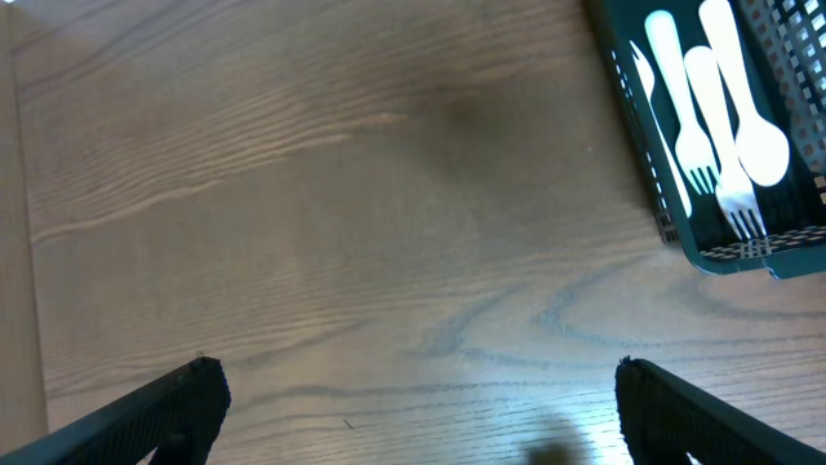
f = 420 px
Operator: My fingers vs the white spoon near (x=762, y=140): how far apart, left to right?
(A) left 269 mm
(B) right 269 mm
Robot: B
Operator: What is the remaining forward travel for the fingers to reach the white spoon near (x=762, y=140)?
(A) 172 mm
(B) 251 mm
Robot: B
